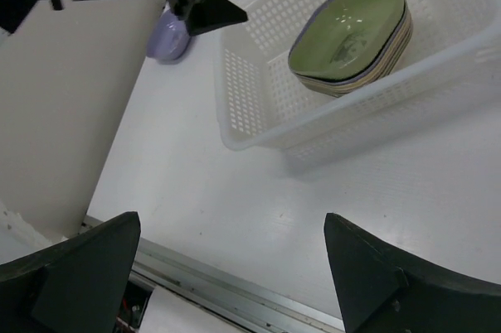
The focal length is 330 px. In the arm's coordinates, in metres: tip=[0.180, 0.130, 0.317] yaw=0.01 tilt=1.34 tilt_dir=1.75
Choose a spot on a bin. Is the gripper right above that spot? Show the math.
Bin: pixel (252, 90)
Spot straight below the gripper: (394, 280)
Error right in the picture ~ -0.161 m
Error up in the picture ~ 0.315 m
Picture right, in the arm's axes = (cos(yaw), sin(yaw)) = (cos(0.01), sin(0.01)) = (1.000, 0.010)
Picture up, in the arm's axes = (-sin(yaw), cos(yaw)) = (-0.010, 1.000)
Move = error right * picture right + error up * picture up = -0.161 * (1.000, 0.010) + 0.315 * (-0.010, 1.000) = (-0.164, 0.313) m
Goal = tip + move = (0.180, 0.130) + (-0.164, 0.313) = (0.016, 0.443) m
Distance to move = sqrt((-0.164)**2 + 0.313**2) = 0.353 m
Lined up (within 0.02 m)? 0.353 >= 0.02, so no
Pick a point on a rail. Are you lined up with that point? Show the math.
Rail: pixel (244, 293)
Spot straight below the gripper: (394, 280)
Error right in the picture ~ -0.213 m
Error up in the picture ~ -0.005 m
Picture right, in the arm's axes = (cos(yaw), sin(yaw)) = (cos(0.01), sin(0.01)) = (1.000, 0.010)
Picture up, in the arm's axes = (-sin(yaw), cos(yaw)) = (-0.010, 1.000)
Move = error right * picture right + error up * picture up = -0.213 * (1.000, 0.010) + (-0.005) * (-0.010, 1.000) = (-0.213, -0.007) m
Goal = tip + move = (0.180, 0.130) + (-0.213, -0.007) = (-0.033, 0.123) m
Distance to move = sqrt((-0.213)**2 + (-0.007)**2) = 0.213 m
Lined up (within 0.02 m)? 0.213 >= 0.02, so no
